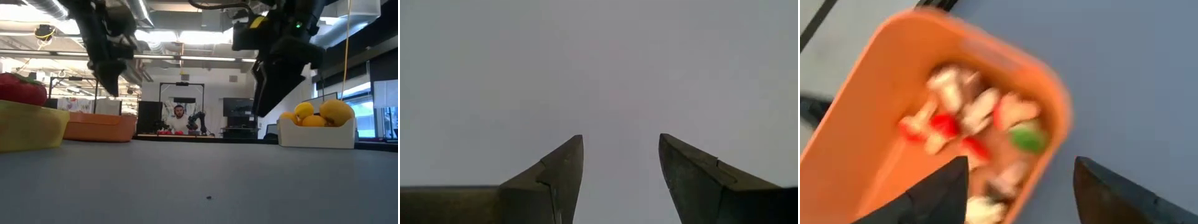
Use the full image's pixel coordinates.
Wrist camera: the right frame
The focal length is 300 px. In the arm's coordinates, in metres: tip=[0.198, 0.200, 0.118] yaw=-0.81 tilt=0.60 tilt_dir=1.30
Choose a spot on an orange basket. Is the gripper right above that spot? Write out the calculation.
Orange basket: at (874, 106)
Where the gripper would land: (1066, 167)
Offset right in the picture ≈ -0.137 m
Offset up in the picture ≈ 0.046 m
Picture right, in the arm's axes = (cos(yaw), sin(yaw)) = (cos(-0.81), sin(-0.81)) = (0.689, -0.724)
Picture up, in the arm's axes = (-sin(yaw), cos(yaw)) = (0.724, 0.689)
Move = offset right * picture right + offset up * picture up = -0.137 * (0.689, -0.724) + 0.046 * (0.724, 0.689) = (-0.061, 0.131) m
Target = tip + move = (0.198, 0.200) + (-0.061, 0.131) = (0.137, 0.331) m
Length of the move = sqrt((-0.061)^2 + 0.131^2) = 0.145 m
Lined up (within 0.02 m)? 0.145 >= 0.02, so no
